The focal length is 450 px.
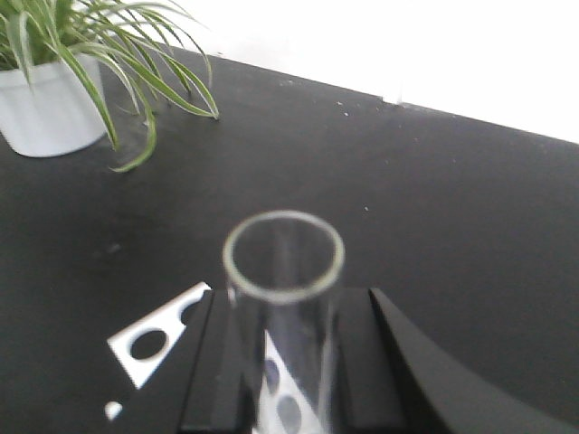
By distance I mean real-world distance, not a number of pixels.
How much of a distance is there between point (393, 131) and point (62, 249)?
44.9cm

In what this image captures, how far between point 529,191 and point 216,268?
14.42 inches

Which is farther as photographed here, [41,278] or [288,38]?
[288,38]

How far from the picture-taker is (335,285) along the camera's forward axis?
0.091 meters

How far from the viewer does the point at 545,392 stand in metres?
0.329

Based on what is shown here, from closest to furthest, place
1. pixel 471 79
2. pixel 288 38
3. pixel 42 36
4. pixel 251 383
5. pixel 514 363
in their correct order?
pixel 251 383, pixel 514 363, pixel 42 36, pixel 471 79, pixel 288 38

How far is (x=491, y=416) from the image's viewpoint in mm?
67

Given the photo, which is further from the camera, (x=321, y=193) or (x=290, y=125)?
(x=290, y=125)

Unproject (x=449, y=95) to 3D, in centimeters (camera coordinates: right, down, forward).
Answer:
(23.8, -16.0, 67.0)

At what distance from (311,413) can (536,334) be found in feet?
1.111

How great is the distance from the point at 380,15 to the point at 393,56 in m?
0.062

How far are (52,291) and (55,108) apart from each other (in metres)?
0.278

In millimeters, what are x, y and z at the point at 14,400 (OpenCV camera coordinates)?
(-207, 149, 339)

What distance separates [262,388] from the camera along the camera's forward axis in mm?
95

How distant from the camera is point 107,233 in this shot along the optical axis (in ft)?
1.604

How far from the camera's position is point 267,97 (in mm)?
758

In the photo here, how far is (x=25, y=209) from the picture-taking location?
0.531 m

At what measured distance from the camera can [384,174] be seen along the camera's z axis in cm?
55.9

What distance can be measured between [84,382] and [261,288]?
328 millimetres

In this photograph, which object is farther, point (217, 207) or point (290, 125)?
point (290, 125)

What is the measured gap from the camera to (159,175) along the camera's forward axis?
57.8 centimetres

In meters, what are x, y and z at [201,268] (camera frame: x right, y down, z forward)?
(-0.087, 0.065, 0.439)

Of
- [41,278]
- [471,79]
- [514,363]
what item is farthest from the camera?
[471,79]
